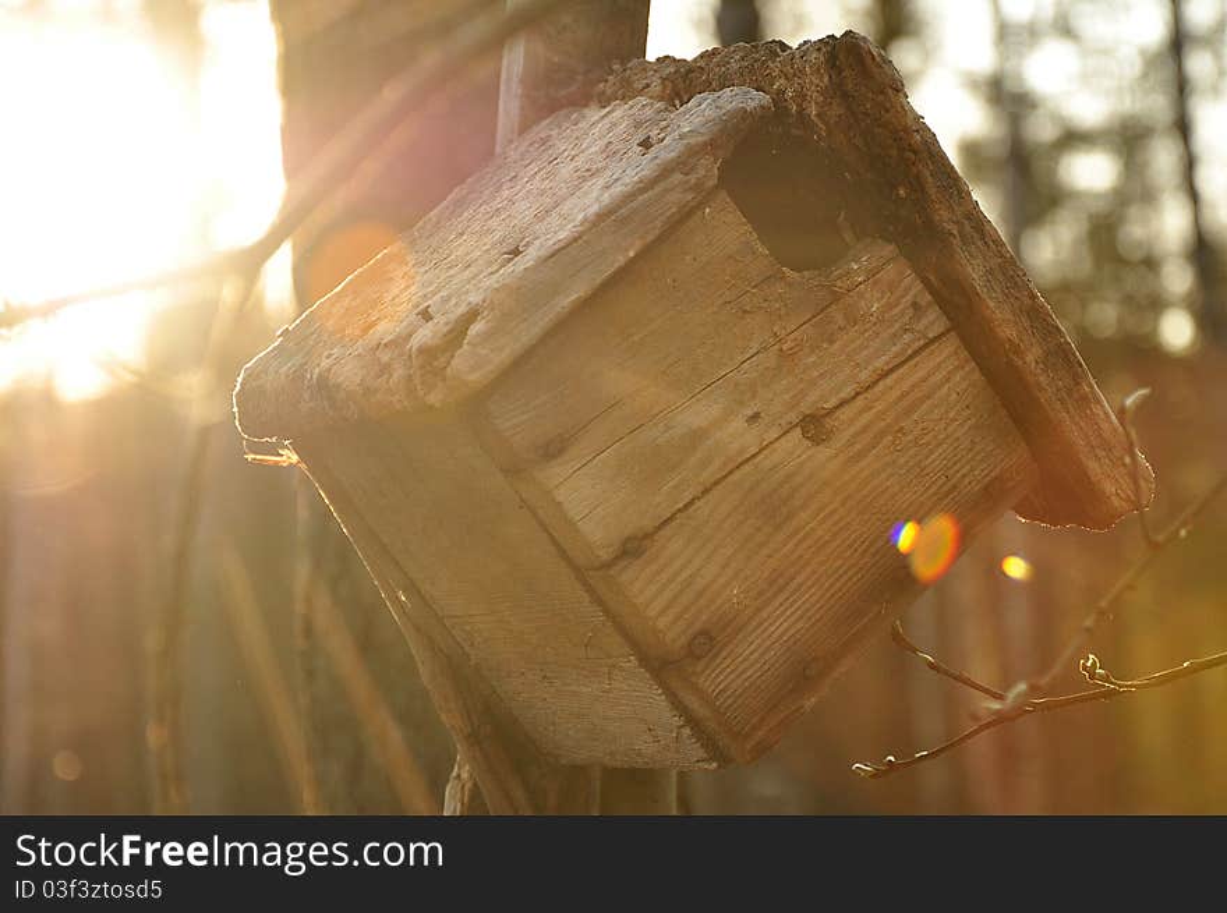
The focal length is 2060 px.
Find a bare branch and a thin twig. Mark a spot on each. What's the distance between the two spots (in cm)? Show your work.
Bare branch: pixel (941, 666), depth ~ 72.1 cm
Thin twig: pixel (1137, 460), depth ~ 73.2 cm
Difference in the image plane ~ 10.1 cm
Depth difference = 73.2 - 72.1 = 1.1 cm
Total distance = sqrt(difference in the image plane**2 + depth difference**2) = sqrt(10.1**2 + 1.1**2) = 10.2 cm
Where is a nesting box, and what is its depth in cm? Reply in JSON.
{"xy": [689, 397], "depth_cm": 69.3}
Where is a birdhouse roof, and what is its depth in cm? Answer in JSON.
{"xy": [633, 200], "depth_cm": 67.3}
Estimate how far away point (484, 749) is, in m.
0.796
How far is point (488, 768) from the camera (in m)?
0.794
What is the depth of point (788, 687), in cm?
70.8
